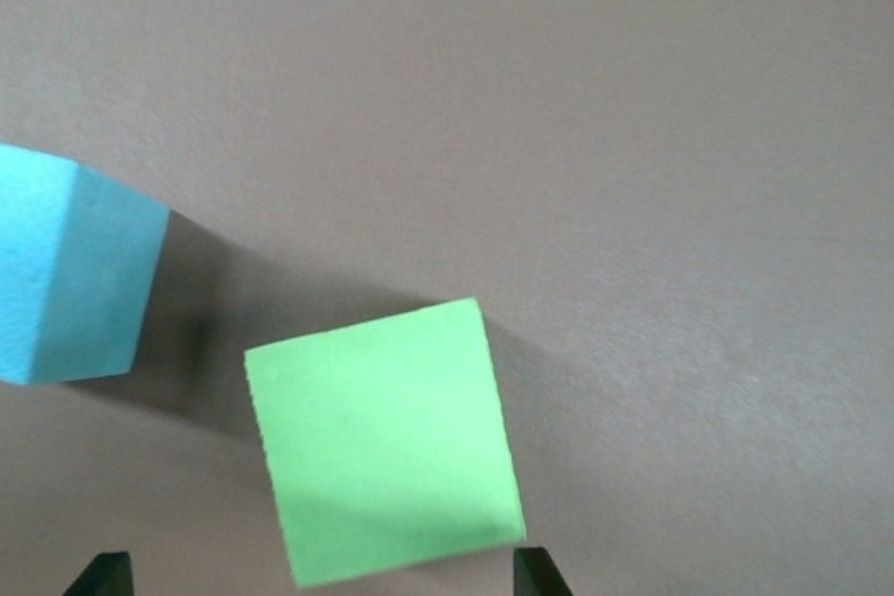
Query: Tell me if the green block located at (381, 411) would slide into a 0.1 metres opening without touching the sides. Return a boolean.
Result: True
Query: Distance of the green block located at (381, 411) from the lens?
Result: 6.1 inches.
